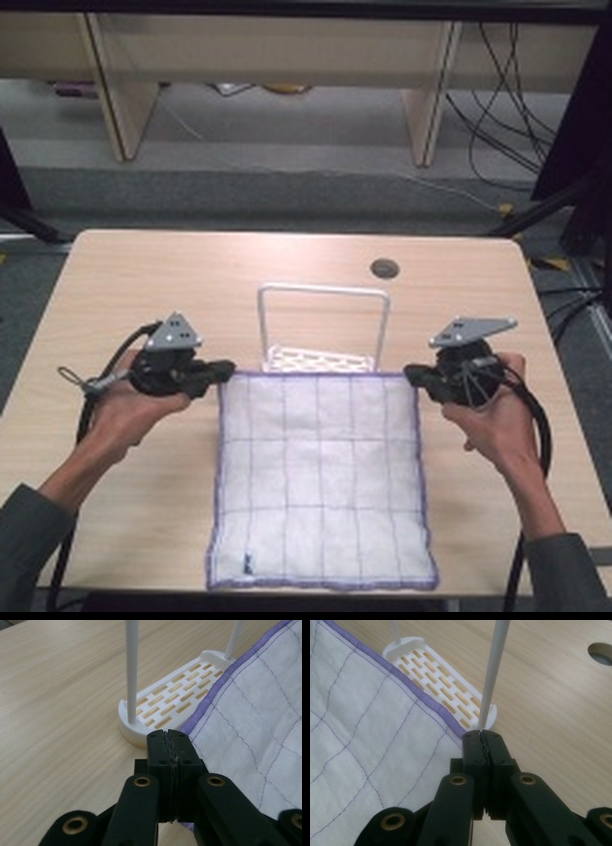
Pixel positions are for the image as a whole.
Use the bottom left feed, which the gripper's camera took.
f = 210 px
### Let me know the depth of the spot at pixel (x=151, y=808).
6.0 cm

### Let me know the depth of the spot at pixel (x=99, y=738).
21.4 cm

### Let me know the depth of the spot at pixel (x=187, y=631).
34.6 cm

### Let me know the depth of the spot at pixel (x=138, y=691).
25.7 cm

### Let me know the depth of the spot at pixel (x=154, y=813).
5.8 cm

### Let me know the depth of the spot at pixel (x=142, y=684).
26.4 cm

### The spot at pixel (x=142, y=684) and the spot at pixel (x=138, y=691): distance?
1.3 cm

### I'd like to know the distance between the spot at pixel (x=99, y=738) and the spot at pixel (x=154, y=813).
16.6 cm

